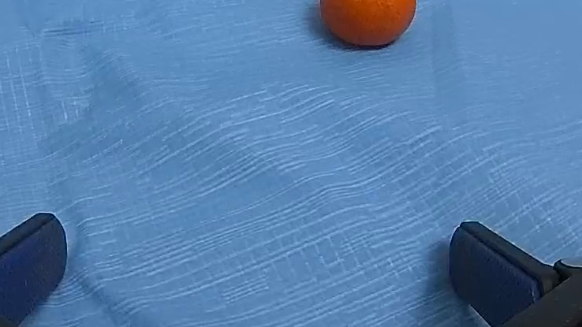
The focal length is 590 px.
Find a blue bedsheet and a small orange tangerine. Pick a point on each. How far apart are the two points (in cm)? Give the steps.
Blue bedsheet: pixel (184, 110), depth ≈ 18.6 cm
Small orange tangerine: pixel (368, 1), depth ≈ 20.9 cm
Offset in the image plane ≈ 7.4 cm
Depth offset = 20.9 − 18.6 = 2.3 cm
Distance = √(offset in the image plane² + depth offset²) = √(7.4² + 2.3²) = 7.7 cm
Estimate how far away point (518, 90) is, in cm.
19.6
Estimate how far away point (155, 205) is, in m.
0.155
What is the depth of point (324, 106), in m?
0.189
